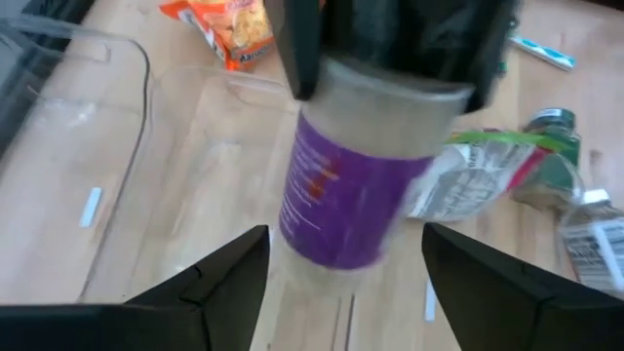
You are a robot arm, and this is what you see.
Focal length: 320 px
I need to center on the snack packet at (230, 20). Shift left or right? Answer: left
My camera shows the snack packet at (230, 20); should I move up or down in this frame to point straight at it? Answer: up
Is the purple label at (345, 189) higher or lower than the gripper's aim point in the wrist camera, and by what distance? Answer: 2.2 centimeters up
How far ahead along the tool axis is the snack packet at (230, 20) from the TCP? Answer: about 26.9 centimeters
